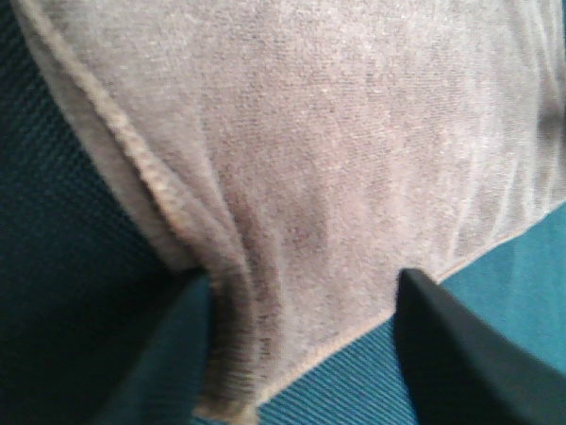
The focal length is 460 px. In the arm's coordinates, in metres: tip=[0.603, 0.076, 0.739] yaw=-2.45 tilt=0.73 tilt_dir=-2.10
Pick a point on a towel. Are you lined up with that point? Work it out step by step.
Towel: at (308, 135)
Spot straight below the gripper: (266, 287)
Error right in the image ≈ 0.019 m
Error up in the image ≈ 0.042 m
Image right, in the arm's axes = (cos(yaw), sin(yaw)) = (cos(-2.45), sin(-2.45)) = (-0.770, -0.638)
Image up, in the arm's axes = (-sin(yaw), cos(yaw)) = (0.638, -0.770)
Move = error right · image right + error up · image up = 0.019 · (-0.770, -0.638) + 0.042 · (0.638, -0.770) = (0.012, -0.044) m
Target = tip + move = (0.603, 0.076) + (0.012, -0.044) = (0.615, 0.032) m
Length of the move = √(0.012² + (-0.044)²) = 0.046 m
Lined up (within 0.02 m)? 0.046 ≥ 0.02, so no
